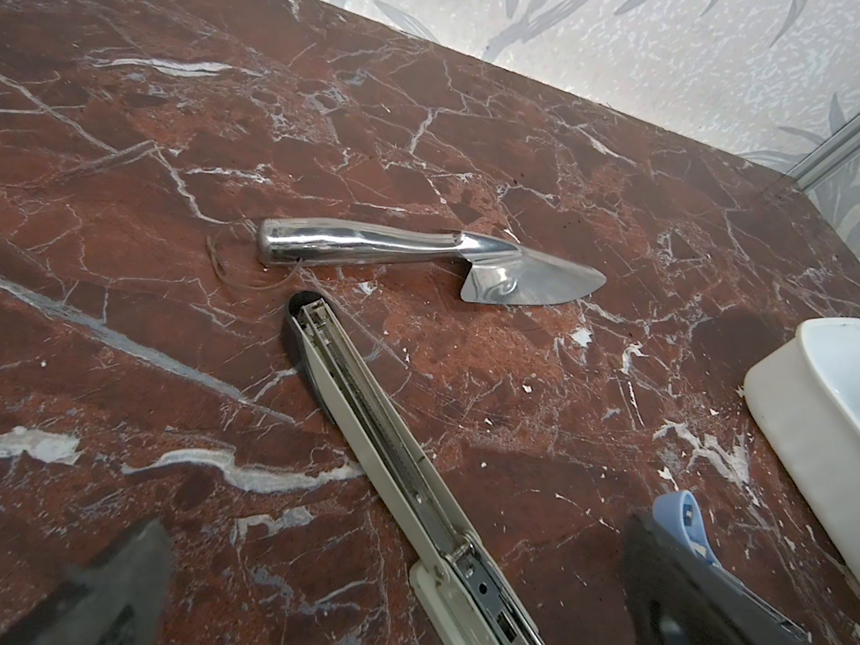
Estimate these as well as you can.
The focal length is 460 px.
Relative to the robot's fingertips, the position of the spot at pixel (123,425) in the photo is higher.
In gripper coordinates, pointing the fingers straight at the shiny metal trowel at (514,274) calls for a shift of 94 millimeters to the right and 62 millimeters down.
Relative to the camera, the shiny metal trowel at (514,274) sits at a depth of 341 millimeters.
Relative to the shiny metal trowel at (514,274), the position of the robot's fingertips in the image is lower.
